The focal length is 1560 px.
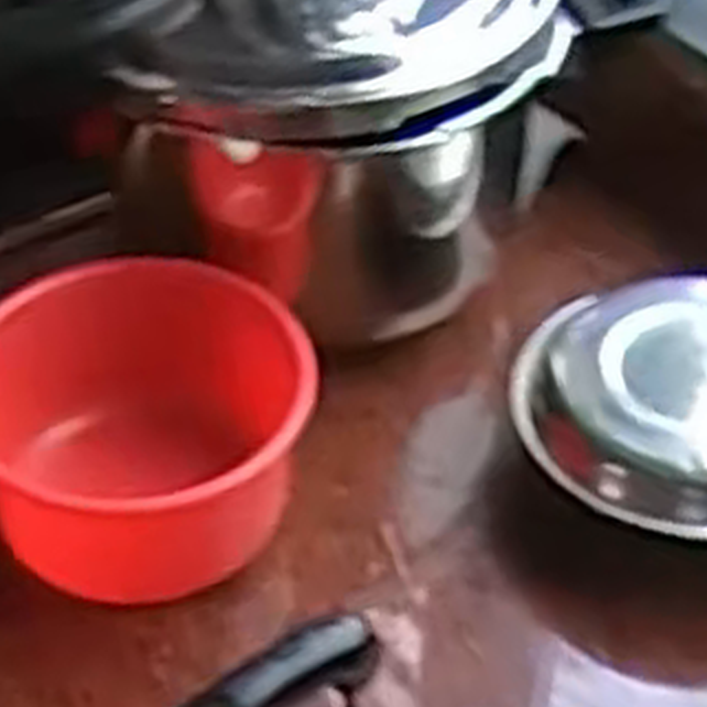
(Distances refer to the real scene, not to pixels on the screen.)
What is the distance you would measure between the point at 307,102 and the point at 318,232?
170 mm

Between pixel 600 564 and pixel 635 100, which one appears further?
pixel 635 100

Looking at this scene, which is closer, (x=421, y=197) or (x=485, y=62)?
(x=485, y=62)

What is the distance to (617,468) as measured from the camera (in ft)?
2.154

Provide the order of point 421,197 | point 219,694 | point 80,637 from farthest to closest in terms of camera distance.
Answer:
point 421,197 > point 80,637 > point 219,694

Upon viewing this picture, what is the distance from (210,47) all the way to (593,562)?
0.893 feet

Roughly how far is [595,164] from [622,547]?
259mm

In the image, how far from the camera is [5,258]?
779 mm

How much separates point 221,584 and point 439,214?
0.218m

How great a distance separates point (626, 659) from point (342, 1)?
32.3cm

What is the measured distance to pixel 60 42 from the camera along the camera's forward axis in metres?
0.625

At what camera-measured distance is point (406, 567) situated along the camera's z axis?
66.1cm

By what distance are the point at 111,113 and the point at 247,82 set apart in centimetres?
6.3

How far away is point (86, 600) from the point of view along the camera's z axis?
638 millimetres

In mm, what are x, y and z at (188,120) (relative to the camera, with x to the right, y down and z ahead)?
(-68, -95, 632)

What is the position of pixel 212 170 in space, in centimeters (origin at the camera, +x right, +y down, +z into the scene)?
(-6.8, -8.9, 75.0)

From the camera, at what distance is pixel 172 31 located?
25.67 inches

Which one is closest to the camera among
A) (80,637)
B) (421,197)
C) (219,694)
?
(219,694)

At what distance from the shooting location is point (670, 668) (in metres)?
0.670

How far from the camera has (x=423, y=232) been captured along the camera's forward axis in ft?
2.512

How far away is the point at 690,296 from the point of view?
0.694 metres

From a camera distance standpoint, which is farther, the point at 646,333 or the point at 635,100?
the point at 635,100

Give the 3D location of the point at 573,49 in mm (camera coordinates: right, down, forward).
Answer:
(100, -139, 710)
